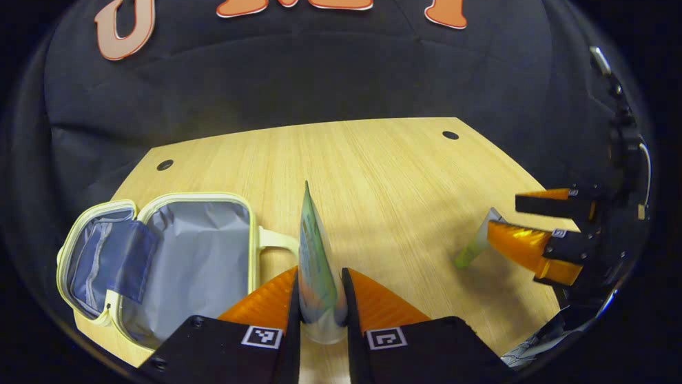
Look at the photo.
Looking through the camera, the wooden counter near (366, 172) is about 47 cm away.
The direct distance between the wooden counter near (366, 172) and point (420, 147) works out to 19 cm.
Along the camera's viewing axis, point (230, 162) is 50 cm out.
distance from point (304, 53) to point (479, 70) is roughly 57 cm
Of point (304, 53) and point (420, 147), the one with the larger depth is point (420, 147).
